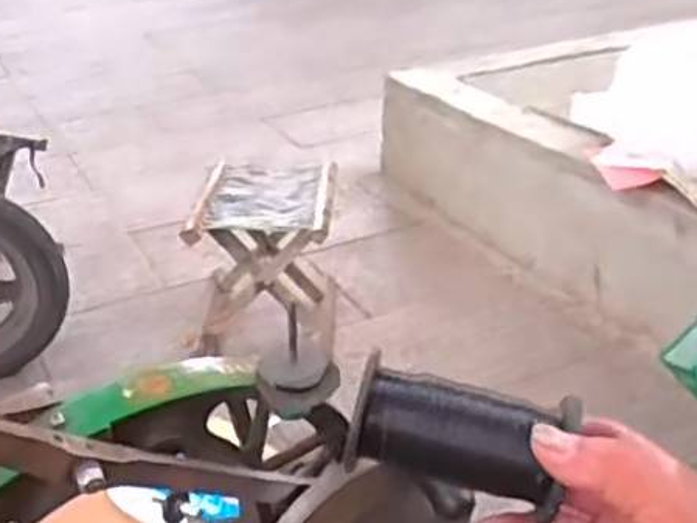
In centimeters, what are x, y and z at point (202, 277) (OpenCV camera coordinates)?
(-28.1, 3.2, 167.8)

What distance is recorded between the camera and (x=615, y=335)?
149.1 centimetres

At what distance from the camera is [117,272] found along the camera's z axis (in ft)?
5.415

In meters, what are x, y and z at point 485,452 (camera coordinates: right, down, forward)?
(0.056, 0.080, 0.376)

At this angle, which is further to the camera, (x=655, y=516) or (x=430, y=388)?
(x=430, y=388)

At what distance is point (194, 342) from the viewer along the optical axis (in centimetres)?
145.9

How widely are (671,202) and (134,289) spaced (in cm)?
92.6

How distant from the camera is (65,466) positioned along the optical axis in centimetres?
40.8

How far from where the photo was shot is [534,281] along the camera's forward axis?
64.55 inches

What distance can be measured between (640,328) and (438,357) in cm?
31.2

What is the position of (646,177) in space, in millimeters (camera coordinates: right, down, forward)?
(425, -117, 1355)

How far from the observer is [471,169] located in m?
1.722

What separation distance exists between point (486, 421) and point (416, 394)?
3.1 centimetres

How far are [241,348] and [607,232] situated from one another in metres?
0.622

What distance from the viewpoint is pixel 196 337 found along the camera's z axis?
1.461 meters

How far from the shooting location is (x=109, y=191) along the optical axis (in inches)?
75.58

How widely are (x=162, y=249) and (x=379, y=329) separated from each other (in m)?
0.461

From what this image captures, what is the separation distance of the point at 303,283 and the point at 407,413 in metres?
1.187

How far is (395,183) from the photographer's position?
1.923 m
